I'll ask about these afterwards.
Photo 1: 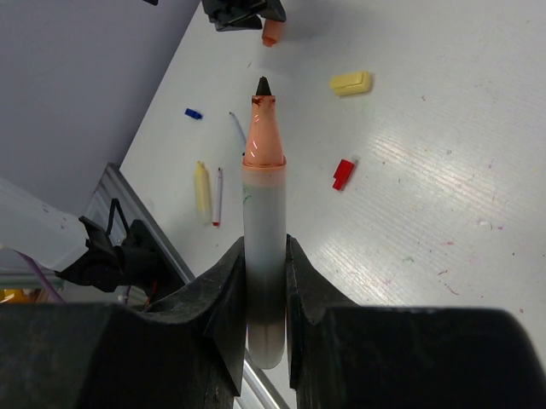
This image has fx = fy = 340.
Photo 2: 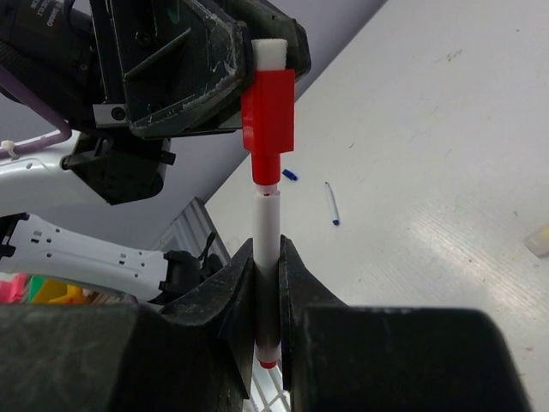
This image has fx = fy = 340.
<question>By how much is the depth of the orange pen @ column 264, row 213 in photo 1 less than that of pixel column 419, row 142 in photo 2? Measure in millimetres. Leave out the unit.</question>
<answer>411</answer>
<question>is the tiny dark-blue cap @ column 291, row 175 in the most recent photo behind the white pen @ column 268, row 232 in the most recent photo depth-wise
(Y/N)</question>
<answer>Y</answer>
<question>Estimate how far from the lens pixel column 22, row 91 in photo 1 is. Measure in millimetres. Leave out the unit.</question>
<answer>568</answer>
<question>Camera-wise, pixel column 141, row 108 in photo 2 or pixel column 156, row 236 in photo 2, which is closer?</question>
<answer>pixel column 141, row 108 in photo 2</answer>
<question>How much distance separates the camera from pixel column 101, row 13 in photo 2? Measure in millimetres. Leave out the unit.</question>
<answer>147</answer>
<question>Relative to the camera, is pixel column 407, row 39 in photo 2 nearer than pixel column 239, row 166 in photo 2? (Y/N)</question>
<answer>Y</answer>
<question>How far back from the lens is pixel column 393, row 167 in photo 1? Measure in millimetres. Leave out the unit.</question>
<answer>348</answer>
